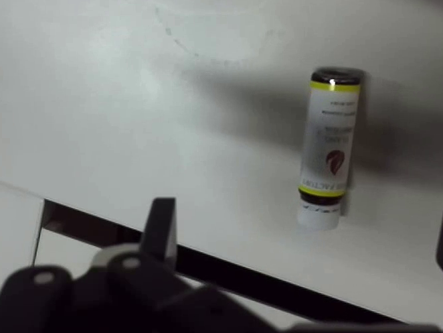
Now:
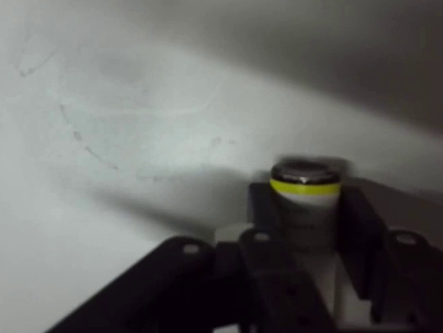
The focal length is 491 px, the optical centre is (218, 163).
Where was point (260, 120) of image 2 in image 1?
[302, 17]
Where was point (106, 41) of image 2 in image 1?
out of view
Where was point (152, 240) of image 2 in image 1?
[222, 108]
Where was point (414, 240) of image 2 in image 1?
on the gripper
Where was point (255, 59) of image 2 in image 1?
out of view
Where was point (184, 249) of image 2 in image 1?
on the gripper
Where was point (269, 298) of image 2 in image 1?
on the gripper
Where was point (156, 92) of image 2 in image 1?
out of view
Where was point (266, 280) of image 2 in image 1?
on the gripper
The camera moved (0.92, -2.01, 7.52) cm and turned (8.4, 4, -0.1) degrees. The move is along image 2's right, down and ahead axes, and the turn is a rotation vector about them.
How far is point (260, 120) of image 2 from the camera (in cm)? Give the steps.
Match in image 1: (302, 17)
Lens distortion: small
Corrected for the turn = (302, 17) rotated by (-8.4, -4, 0.1) degrees = (265, 94)
Disparity in y = 94 − 120 = -26 px
Pixels from centre = 94 − 163 = -69 px
Depth = (focal length × move down − pixels from centre × move ahead) ÷ disparity = (491 × (-2.01) − (-69) × 7.52) ÷ (-26) = (-986.91 − (-518.88)) ÷ (-26) = -468.03 ÷ (-26) = 18.0 cm
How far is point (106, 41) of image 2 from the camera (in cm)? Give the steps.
Match in image 1: out of view, so can't triangulate
Depth ≈ 17.9 cm
